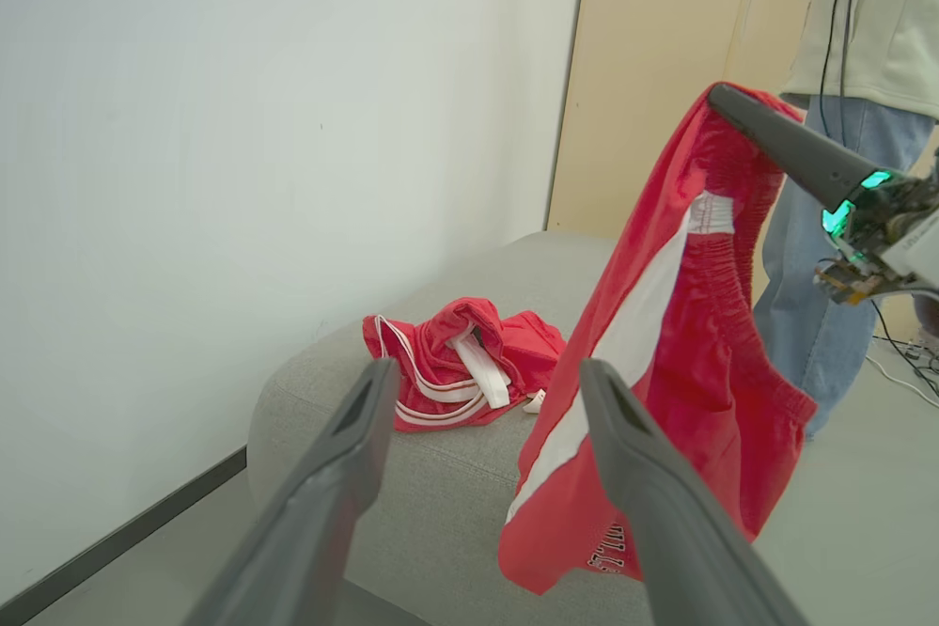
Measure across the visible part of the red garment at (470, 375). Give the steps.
Actual span ~ 14.0 cm
Opposite edges: (456, 300), (480, 424)
Span in pixels = sqrt((480 - 456)**2 + (424 - 300)**2) = 126 px
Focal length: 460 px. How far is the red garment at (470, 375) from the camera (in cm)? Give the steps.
Distance = focal length * actual span / span in pixels = 460 * 14.0 / 126 = 51.1 cm
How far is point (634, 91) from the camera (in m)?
1.869
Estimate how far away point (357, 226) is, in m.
1.054
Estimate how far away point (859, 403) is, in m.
1.370
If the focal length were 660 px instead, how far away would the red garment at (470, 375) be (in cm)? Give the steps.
Distance = focal length * actual span / span in pixels = 660 * 14.0 / 126 = 73.3 cm
